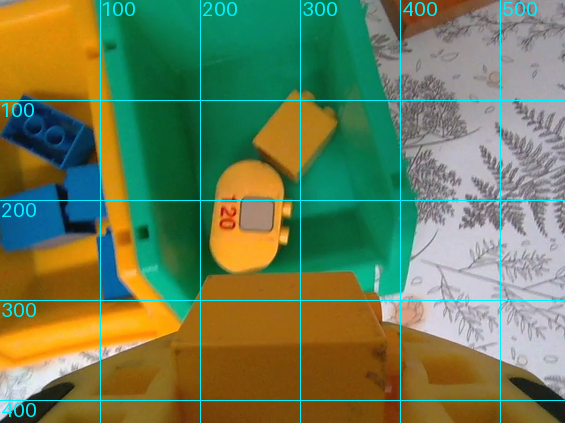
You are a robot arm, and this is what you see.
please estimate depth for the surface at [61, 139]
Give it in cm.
21.9 cm
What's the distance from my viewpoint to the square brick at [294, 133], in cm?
19.4 cm
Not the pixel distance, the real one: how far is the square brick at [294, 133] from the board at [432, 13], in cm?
11.9 cm
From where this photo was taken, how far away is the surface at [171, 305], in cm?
16.8 cm
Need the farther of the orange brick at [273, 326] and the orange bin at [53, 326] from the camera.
the orange bin
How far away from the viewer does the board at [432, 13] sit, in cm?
21.1 cm
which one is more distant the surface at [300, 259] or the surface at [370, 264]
the surface at [300, 259]
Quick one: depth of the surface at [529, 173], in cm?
21.7 cm
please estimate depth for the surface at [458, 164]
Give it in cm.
22.1 cm
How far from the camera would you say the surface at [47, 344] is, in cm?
19.1 cm
